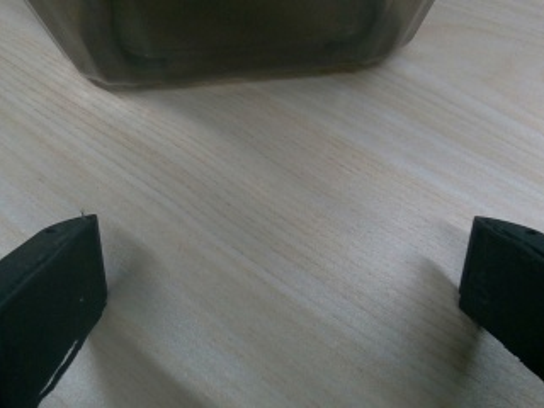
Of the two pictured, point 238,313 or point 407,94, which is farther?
point 407,94

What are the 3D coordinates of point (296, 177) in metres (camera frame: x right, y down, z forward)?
(0.007, -0.008, 0.114)

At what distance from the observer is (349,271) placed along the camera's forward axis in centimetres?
10.2

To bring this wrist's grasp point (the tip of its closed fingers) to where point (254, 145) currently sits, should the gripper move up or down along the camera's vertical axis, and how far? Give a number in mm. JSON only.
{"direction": "up", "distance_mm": 25}

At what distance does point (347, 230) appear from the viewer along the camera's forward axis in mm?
107

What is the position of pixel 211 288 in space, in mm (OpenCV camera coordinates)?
(-16, 23, 98)

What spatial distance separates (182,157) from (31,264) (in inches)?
2.46

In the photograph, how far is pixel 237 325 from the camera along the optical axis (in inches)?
3.70

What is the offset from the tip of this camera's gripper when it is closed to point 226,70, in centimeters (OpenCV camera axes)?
(-1.7, -5.1, 0.9)

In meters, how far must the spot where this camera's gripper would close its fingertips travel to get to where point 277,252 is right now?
0.01

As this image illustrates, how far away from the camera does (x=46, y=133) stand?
0.387ft

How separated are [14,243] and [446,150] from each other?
134 mm

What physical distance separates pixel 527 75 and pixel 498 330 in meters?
0.10

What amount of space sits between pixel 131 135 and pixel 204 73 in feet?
0.10

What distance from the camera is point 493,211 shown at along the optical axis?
11.2cm

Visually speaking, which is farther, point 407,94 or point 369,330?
point 407,94

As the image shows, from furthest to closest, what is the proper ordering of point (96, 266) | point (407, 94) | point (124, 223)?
1. point (407, 94)
2. point (124, 223)
3. point (96, 266)

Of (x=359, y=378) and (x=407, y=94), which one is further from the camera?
(x=407, y=94)

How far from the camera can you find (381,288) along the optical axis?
0.10 meters

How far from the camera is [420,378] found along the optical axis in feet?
0.30

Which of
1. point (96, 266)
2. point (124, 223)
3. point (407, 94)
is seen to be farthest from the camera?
point (407, 94)

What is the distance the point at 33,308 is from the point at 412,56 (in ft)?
0.46

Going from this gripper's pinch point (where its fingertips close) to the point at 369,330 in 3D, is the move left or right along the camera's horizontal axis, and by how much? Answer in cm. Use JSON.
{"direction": "right", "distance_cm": 2.3}

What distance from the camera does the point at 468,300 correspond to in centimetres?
9.2

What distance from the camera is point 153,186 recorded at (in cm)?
11.1

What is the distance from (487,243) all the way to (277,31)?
0.08m

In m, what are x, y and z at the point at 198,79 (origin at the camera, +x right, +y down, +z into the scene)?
(-0.025, -0.043, 0.125)
